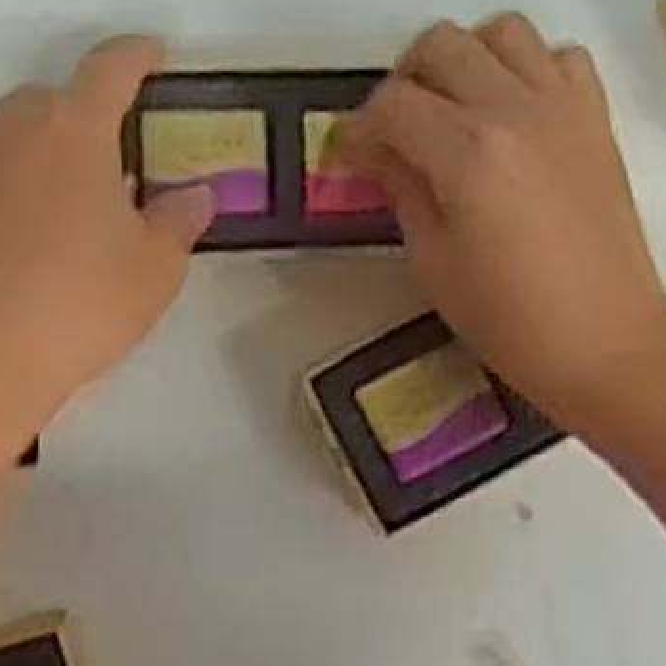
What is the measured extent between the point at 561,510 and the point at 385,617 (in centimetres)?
6.7

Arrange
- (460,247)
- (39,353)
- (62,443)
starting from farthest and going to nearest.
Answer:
(62,443) > (460,247) > (39,353)

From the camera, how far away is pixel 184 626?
0.462 m

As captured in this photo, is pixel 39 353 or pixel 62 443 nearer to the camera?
pixel 39 353

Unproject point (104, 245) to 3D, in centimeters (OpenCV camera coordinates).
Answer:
(-5.7, -2.2, 35.9)

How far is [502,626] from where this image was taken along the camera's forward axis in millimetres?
479

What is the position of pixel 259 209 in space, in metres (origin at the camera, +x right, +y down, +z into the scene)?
(-0.022, -0.037, 0.432)

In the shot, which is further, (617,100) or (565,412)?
(617,100)

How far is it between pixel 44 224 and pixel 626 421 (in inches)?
6.21

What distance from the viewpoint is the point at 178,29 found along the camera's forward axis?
1.487 ft

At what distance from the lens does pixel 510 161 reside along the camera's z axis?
380 millimetres

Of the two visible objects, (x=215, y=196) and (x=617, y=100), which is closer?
(x=215, y=196)

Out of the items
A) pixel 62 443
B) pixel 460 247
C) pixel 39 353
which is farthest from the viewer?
pixel 62 443

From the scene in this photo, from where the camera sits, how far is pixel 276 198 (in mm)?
434

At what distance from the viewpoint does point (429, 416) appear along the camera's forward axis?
440mm

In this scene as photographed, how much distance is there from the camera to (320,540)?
18.50 inches

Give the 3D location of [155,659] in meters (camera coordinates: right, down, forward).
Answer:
(-0.056, 0.102, 0.461)

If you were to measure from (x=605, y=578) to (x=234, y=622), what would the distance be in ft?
0.400

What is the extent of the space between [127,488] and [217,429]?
34 mm

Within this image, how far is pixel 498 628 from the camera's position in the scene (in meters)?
0.479

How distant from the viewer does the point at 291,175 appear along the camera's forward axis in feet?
1.432

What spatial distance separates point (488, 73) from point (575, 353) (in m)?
0.079

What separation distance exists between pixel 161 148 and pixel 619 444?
15.8 centimetres
